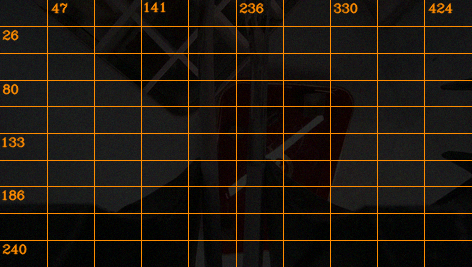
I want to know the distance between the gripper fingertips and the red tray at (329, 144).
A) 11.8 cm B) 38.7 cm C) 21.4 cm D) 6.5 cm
C)
